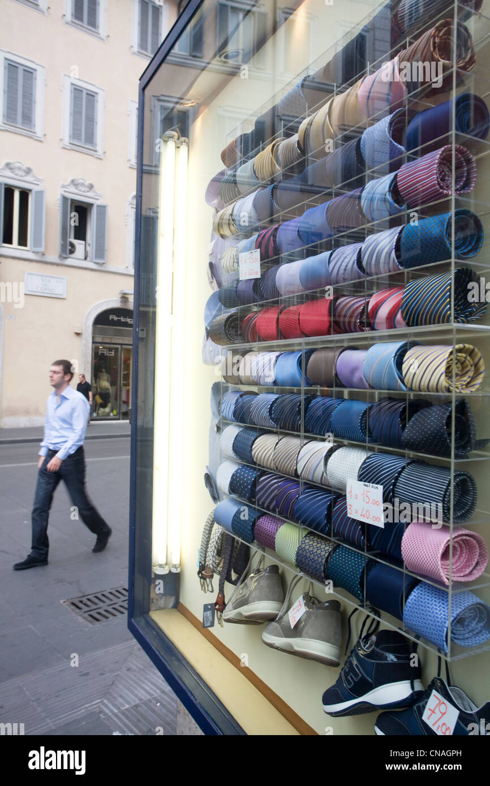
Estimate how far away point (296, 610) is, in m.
1.513
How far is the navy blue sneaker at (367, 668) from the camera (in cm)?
116.7
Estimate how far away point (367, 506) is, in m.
1.156
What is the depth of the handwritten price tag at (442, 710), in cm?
103.2
